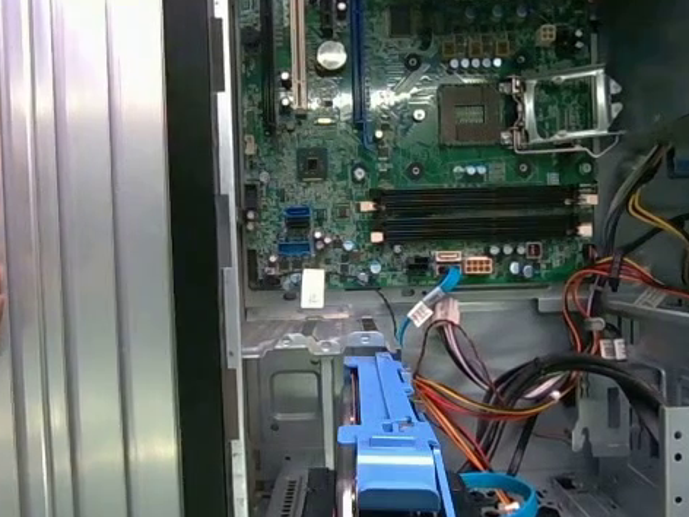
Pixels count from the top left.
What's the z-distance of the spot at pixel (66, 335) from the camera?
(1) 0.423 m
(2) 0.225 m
1

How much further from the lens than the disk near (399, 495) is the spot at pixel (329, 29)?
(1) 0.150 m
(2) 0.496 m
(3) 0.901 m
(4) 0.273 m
4

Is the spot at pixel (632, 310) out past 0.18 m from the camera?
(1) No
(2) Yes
2

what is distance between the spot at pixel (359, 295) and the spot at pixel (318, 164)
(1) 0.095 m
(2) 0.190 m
1

